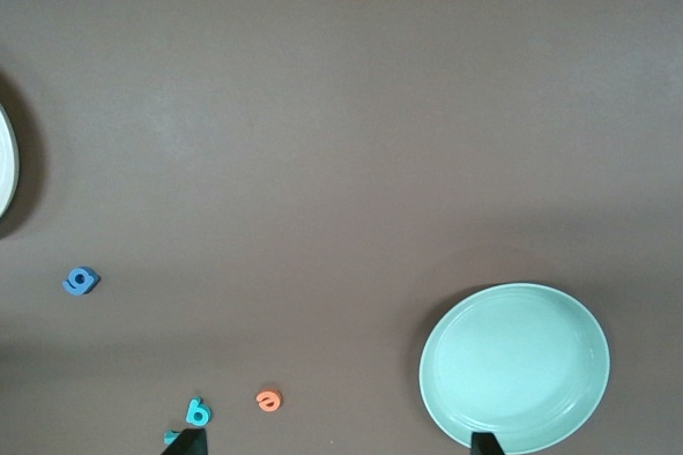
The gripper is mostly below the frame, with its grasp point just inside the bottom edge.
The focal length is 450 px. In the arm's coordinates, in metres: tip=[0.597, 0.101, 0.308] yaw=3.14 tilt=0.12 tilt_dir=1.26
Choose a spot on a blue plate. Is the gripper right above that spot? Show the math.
Blue plate: pixel (514, 360)
Spot straight below the gripper: (370, 266)
Error right in the picture ≈ 0.155 m
Error up in the picture ≈ -0.106 m
Picture right, in the arm's axes = (cos(yaw), sin(yaw)) = (cos(3.14), sin(3.14)) = (-1.000, 0.002)
Picture up, in the arm's axes = (-sin(yaw), cos(yaw)) = (-0.002, -1.000)
Move = error right × picture right + error up × picture up = 0.155 × (-1.000, 0.002) + (-0.106) × (-0.002, -1.000) = (-0.155, 0.106) m
Target = tip + move = (0.597, 0.101) + (-0.155, 0.106) = (0.442, 0.207) m
Length of the move = √((-0.155)² + 0.106²) = 0.188 m
Lined up (within 0.02 m)? 0.188 ≥ 0.02, so no
